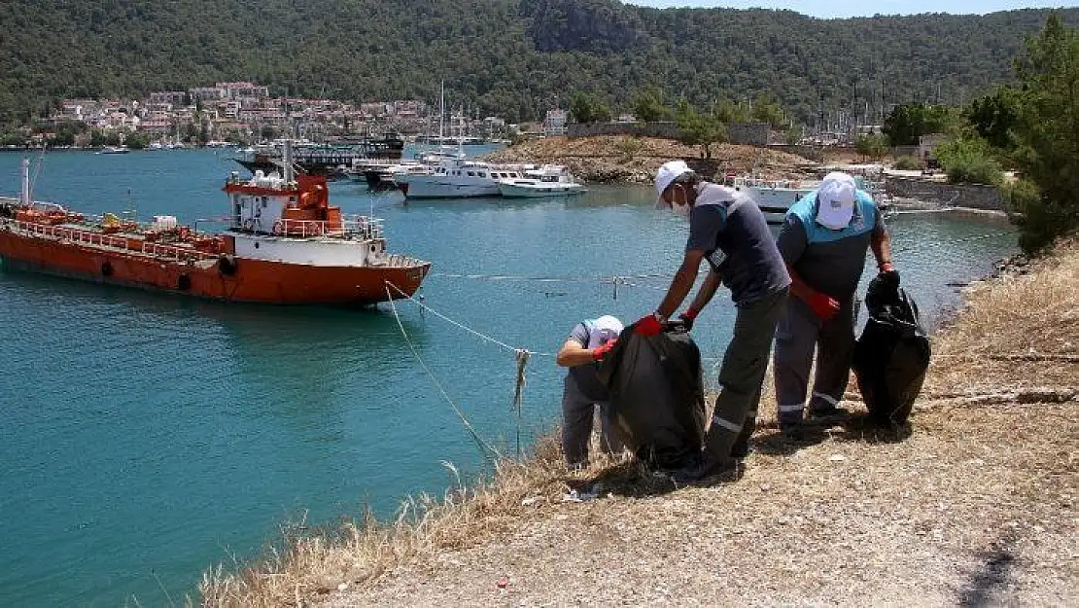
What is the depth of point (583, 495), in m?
5.912
